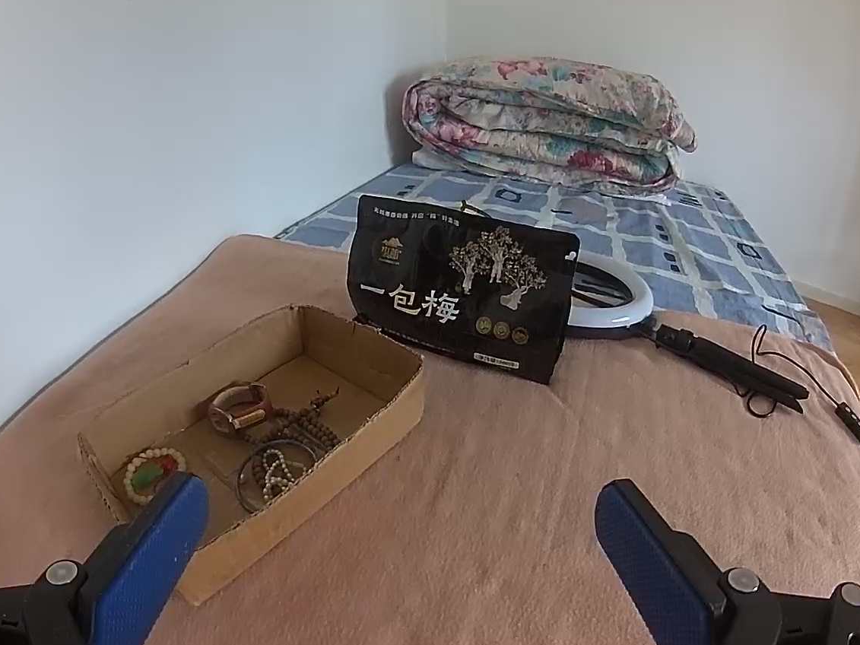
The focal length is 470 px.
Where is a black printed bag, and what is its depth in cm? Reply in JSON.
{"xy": [480, 289], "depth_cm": 45.4}
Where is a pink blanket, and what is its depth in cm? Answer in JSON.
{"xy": [446, 636], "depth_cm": 24.9}
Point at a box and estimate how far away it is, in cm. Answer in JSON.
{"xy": [303, 351], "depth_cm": 48.4}
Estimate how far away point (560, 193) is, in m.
1.046
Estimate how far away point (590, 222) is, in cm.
88.1
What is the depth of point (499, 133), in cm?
107.7
